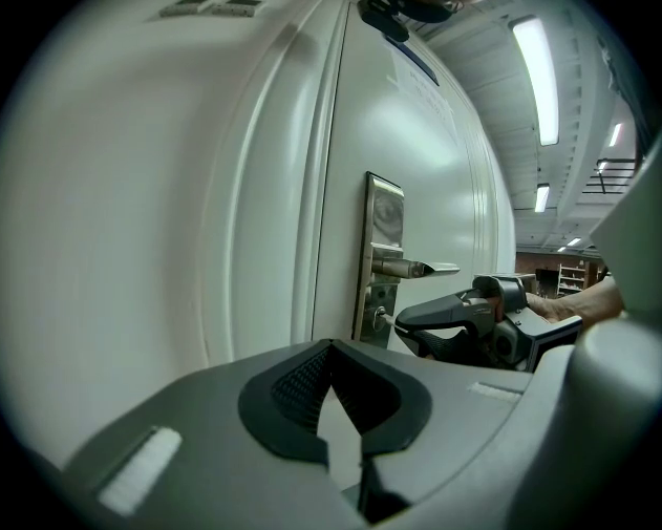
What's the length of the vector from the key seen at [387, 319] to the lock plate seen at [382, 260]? Best guess: 91 mm.
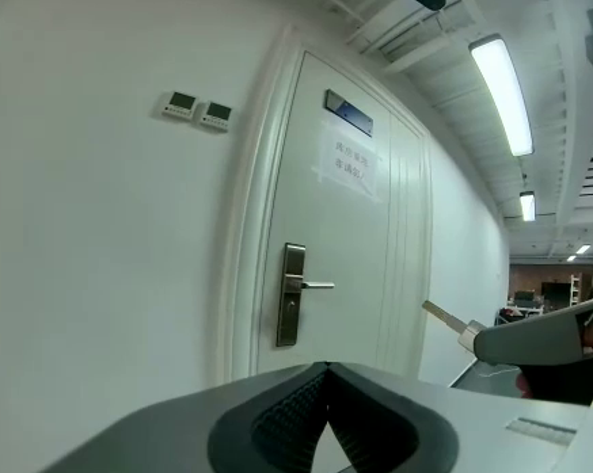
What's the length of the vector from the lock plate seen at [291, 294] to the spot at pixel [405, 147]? Best guess: 1025 mm.
